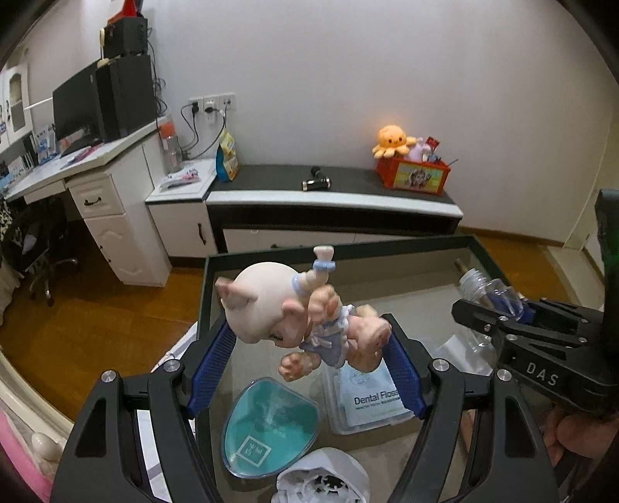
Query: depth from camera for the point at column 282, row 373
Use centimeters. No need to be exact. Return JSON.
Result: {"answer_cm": 10}
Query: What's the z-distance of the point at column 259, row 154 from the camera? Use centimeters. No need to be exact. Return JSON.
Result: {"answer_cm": 114}
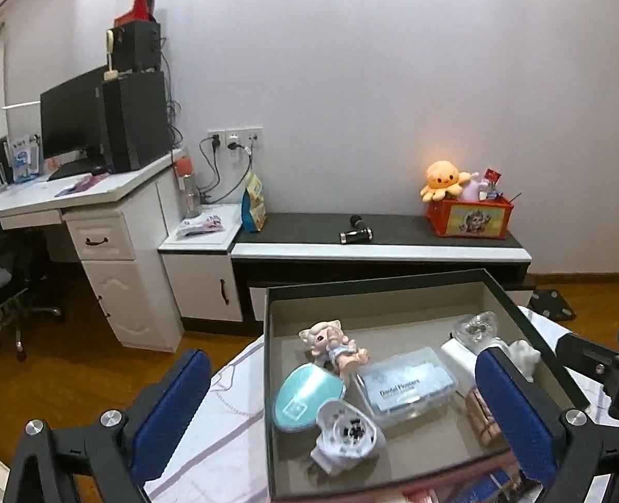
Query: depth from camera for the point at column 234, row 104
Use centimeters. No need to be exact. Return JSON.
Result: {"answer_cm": 122}
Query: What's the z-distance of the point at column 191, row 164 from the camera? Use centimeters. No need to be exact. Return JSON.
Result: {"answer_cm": 135}
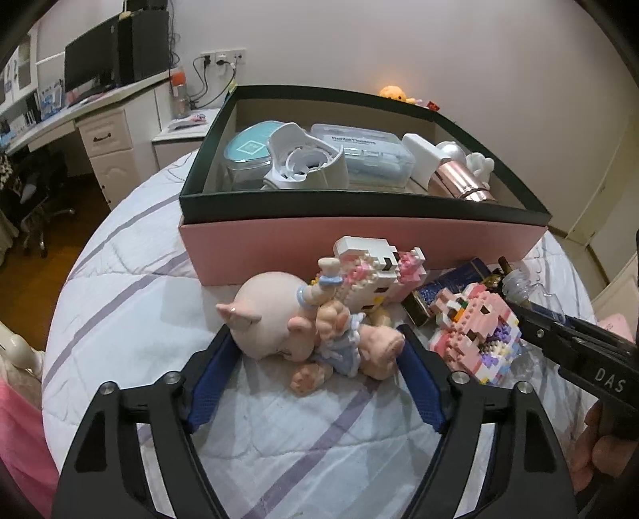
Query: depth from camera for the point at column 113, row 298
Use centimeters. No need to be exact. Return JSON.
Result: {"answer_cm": 11}
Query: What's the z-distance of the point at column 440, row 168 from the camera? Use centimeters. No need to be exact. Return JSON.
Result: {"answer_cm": 18}
